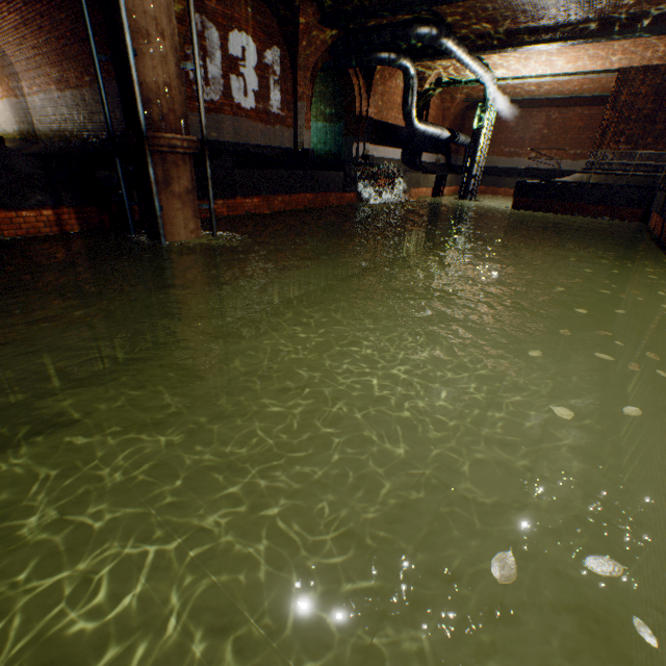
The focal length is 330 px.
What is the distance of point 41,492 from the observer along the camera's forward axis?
5.72m

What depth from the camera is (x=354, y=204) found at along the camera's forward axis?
1370cm

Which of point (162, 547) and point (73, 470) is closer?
point (162, 547)

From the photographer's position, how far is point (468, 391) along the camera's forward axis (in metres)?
9.40

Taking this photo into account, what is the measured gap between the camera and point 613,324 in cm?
1170

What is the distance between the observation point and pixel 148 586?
4.75 m

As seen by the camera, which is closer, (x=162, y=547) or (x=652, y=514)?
(x=652, y=514)

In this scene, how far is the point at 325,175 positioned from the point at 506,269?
10.7 meters

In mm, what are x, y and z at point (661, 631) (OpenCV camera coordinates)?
(3243, 2945, 3289)

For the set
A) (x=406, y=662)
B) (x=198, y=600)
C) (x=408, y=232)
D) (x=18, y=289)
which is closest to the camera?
(x=406, y=662)

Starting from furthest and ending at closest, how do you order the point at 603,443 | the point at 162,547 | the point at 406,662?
the point at 603,443 > the point at 162,547 > the point at 406,662

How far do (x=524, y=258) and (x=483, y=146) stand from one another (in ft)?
21.2

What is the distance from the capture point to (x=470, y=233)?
26.6m

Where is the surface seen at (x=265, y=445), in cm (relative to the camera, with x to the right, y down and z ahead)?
(-148, 249, 735)

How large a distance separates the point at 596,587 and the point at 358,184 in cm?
1317

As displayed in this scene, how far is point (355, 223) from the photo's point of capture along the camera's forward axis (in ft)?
46.6

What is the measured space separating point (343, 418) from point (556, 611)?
492 cm

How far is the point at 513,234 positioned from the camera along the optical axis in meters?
16.2

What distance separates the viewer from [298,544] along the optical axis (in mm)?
5480

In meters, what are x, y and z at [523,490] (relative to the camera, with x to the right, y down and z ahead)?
(3.50, 2.89, 6.11)

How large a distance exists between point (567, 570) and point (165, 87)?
9.31 m

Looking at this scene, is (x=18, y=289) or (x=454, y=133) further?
(x=454, y=133)

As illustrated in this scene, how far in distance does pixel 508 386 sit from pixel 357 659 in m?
7.47
